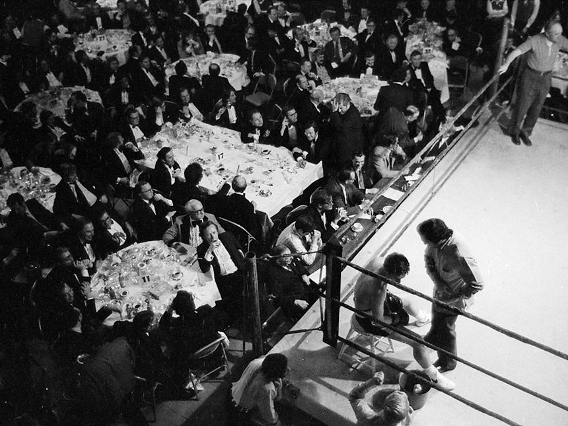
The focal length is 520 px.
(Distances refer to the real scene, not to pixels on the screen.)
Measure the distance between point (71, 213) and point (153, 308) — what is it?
1965 mm

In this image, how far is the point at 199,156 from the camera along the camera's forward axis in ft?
21.7

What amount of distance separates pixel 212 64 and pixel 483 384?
6.21 meters

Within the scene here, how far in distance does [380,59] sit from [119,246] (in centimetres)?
568

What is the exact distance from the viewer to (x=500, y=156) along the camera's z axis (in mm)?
6322

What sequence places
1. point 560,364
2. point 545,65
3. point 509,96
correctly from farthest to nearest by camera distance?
point 509,96 > point 545,65 > point 560,364

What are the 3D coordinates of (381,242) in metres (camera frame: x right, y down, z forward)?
(0.96, 0.29, 5.09)

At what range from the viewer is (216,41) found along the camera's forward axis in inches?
384

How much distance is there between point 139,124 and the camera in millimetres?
7107

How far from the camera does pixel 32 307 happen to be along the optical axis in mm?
4714

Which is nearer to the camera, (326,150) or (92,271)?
(92,271)

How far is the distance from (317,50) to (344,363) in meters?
6.81

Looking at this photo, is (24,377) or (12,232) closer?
(24,377)

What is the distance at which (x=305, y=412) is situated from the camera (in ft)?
12.8

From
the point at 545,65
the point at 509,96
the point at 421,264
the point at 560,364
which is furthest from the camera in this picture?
the point at 509,96

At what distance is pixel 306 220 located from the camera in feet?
16.4

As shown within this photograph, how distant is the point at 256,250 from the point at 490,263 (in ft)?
7.85

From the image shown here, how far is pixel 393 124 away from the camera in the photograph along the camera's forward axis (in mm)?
6912

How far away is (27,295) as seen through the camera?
4794mm

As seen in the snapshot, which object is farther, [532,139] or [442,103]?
[442,103]

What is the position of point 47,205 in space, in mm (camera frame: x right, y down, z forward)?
(-2766, -93, 5967)

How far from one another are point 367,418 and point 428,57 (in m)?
6.83

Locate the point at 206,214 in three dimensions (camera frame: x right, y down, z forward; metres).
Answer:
(-0.85, 0.02, 5.65)
